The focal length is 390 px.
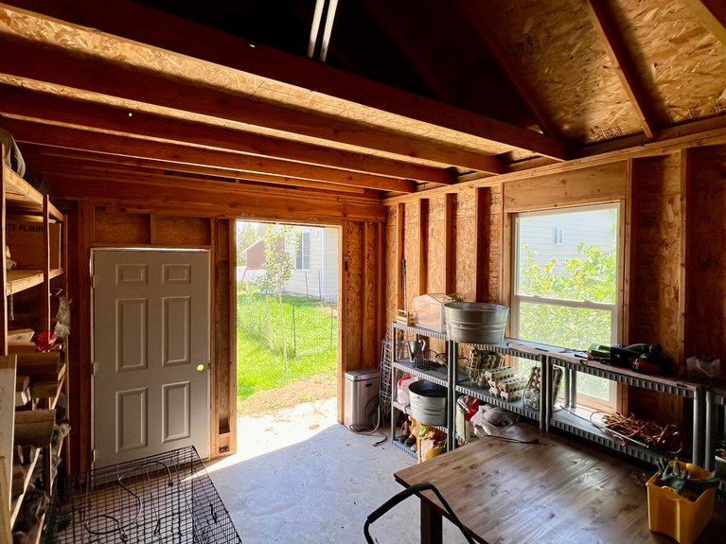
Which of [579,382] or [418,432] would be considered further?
[418,432]

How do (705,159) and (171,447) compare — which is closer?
(705,159)

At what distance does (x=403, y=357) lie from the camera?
4602 millimetres

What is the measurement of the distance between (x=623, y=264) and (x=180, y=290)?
3857 mm

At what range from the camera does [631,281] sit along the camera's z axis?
8.36 ft

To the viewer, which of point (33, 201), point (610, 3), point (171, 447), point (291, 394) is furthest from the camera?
point (291, 394)

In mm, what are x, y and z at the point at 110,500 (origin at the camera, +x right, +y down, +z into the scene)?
(-2162, 1966, 3424)

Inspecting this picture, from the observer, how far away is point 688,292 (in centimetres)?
232

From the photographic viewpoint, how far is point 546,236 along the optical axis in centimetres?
320

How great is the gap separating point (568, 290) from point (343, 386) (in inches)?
117

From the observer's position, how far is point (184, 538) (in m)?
2.70

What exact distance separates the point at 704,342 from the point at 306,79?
275 centimetres

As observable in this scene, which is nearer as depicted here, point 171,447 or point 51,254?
point 51,254

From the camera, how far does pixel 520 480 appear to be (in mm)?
2139

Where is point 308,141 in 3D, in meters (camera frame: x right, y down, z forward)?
(-0.38, -0.93, 2.74)

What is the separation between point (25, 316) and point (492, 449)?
11.2 ft

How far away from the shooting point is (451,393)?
11.5ft

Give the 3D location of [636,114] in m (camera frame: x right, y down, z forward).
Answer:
(1.75, -1.00, 2.38)

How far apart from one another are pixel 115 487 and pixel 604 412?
417 cm

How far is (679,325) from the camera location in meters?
2.35

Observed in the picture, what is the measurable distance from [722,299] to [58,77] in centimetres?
364

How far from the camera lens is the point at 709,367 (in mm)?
2109

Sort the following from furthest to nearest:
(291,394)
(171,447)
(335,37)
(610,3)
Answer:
(291,394), (171,447), (335,37), (610,3)
